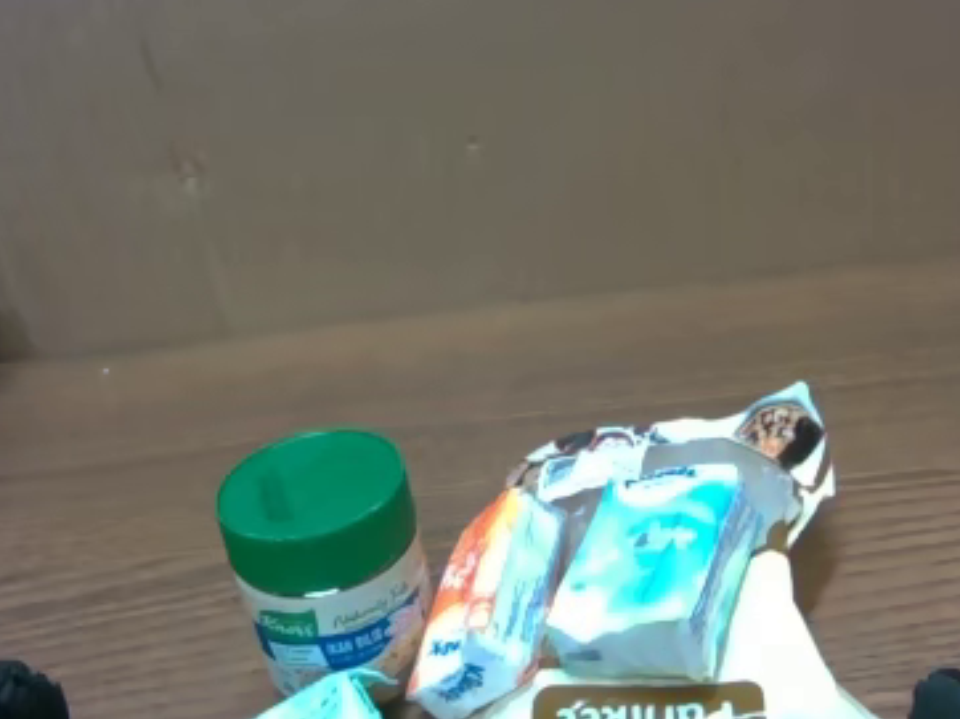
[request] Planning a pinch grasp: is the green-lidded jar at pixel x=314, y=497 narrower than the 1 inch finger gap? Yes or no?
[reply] no
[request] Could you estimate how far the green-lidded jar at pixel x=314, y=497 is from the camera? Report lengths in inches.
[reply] 11 inches
